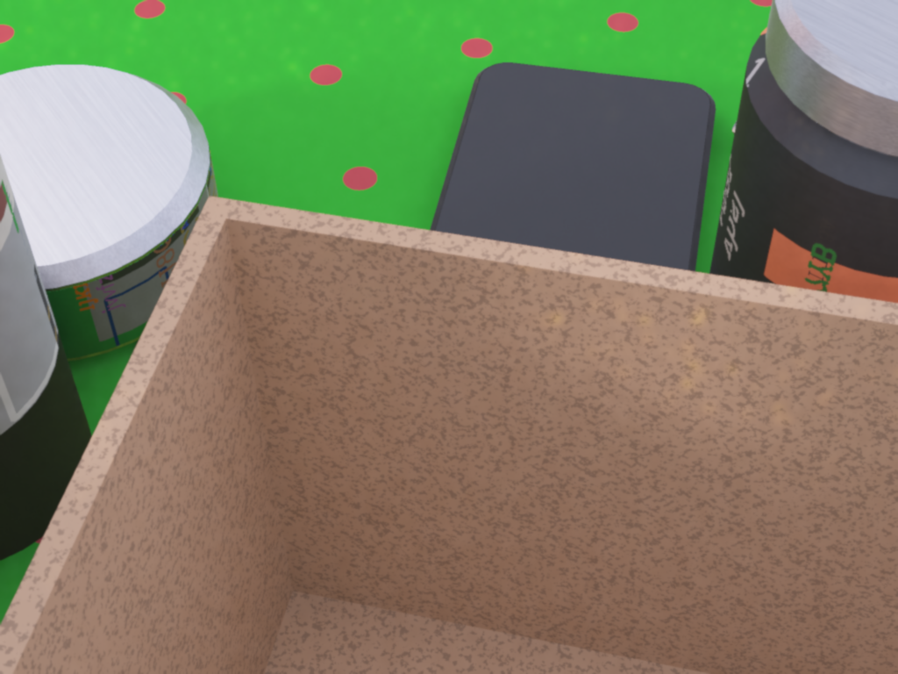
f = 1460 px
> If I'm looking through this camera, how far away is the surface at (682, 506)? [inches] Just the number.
11
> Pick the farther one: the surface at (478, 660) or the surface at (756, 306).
surface at (478, 660)
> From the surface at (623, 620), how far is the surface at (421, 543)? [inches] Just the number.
2
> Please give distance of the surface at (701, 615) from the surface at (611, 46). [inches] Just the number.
9
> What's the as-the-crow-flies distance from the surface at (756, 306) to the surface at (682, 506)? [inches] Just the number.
2
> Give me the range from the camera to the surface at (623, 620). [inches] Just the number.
12
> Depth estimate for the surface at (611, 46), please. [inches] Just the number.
18
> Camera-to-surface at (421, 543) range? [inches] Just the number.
12
